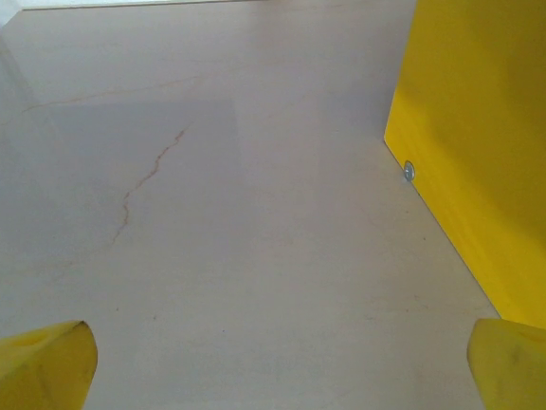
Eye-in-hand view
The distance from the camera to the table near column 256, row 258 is 18 cm.
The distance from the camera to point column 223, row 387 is 15 cm.
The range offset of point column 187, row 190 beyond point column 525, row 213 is 8 cm.
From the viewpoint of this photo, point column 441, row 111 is 17 cm away.
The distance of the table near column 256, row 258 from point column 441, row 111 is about 11 cm.
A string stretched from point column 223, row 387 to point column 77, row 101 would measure 24 cm.
